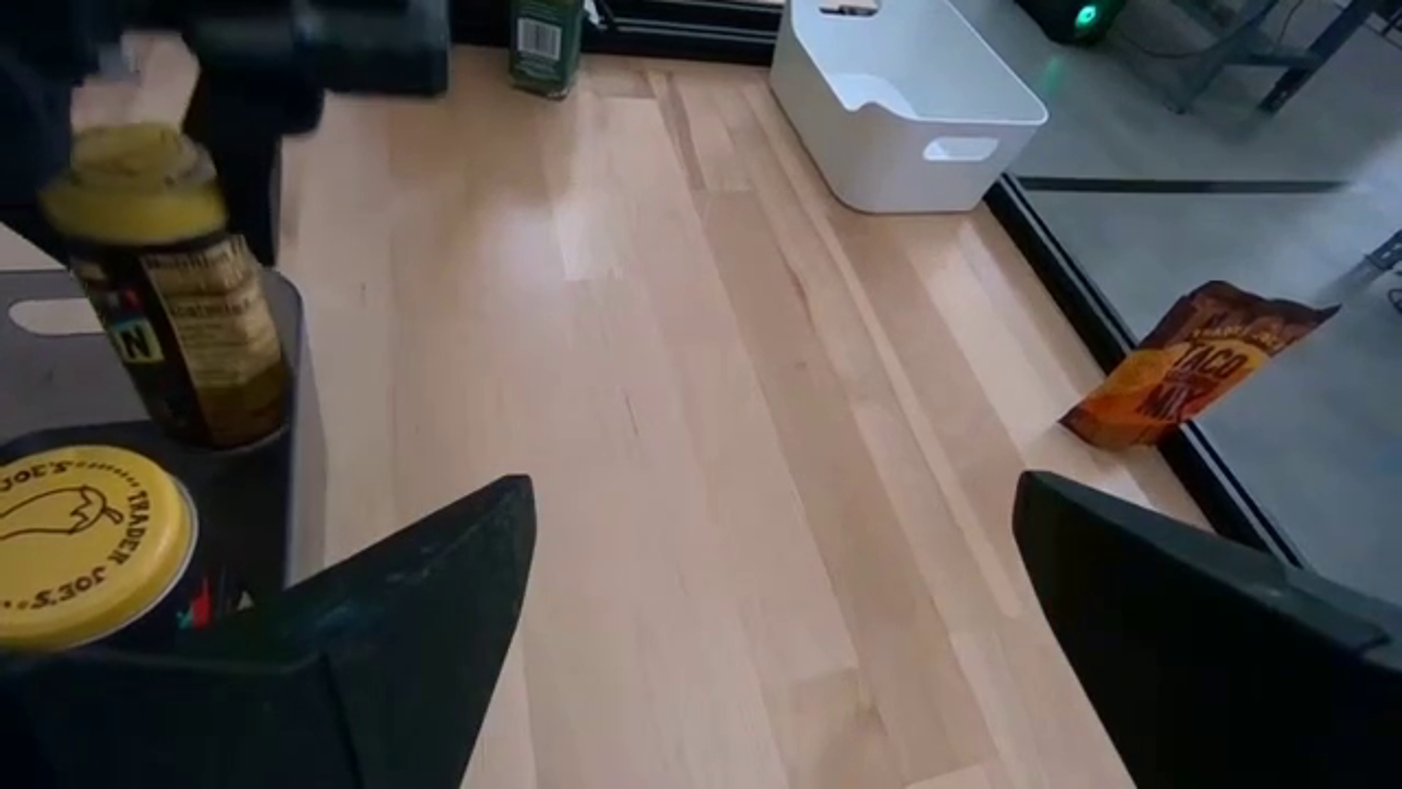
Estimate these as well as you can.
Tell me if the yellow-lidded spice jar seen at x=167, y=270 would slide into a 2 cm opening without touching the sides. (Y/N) N
